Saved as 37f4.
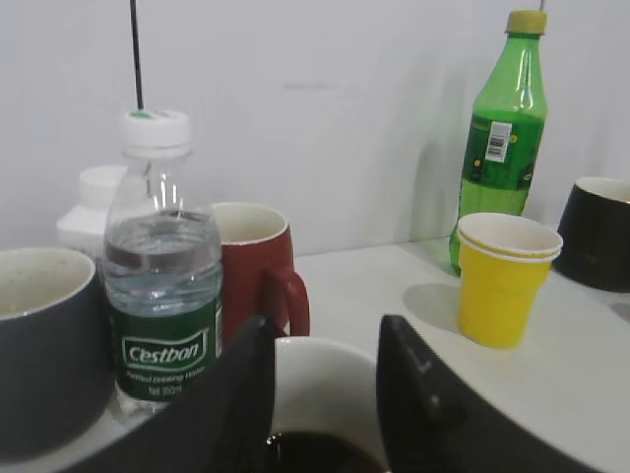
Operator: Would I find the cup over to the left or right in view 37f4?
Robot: right
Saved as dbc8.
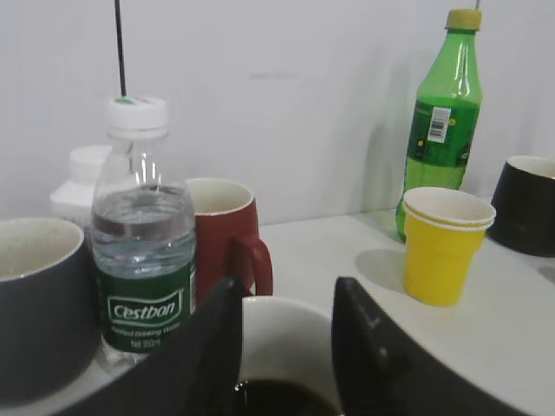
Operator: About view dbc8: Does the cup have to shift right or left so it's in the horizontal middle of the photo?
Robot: left
